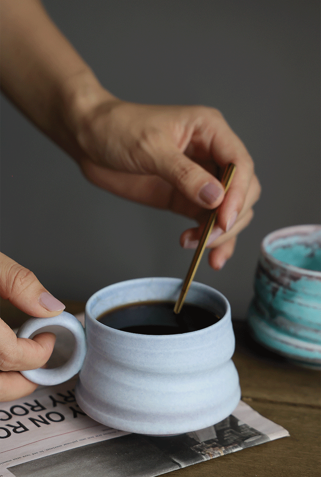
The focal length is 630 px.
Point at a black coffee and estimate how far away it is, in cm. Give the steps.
Position in the image: (158, 317)
Endpoints: (97, 318), (219, 318)
Size in the image = 219 − 97 = 122 px
True size ≈ 7.3 cm
Distance = focal length × true size / size in the image = 630 × 7.3 / 122 = 37.7 cm
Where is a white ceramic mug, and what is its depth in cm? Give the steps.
Position in the image: (154, 363)
Endpoints: (19, 334), (236, 373)
Size in the image = √((236 − 19)² + (373 − 334)²) = 220 px
True size ≈ 11.7 cm
Distance = focal length × true size / size in the image = 630 × 11.7 / 220 = 33.5 cm
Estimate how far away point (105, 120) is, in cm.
50.9
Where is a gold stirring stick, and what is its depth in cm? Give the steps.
Position in the image: (202, 242)
Endpoints: (175, 312), (233, 165)
Size in the image = √((233 − 175)² + (312 − 165)²) = 158 px
True size ≈ 10.4 cm
Distance = focal length × true size / size in the image = 630 × 10.4 / 158 = 41.5 cm
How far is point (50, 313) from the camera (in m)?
0.343
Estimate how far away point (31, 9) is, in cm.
55.5
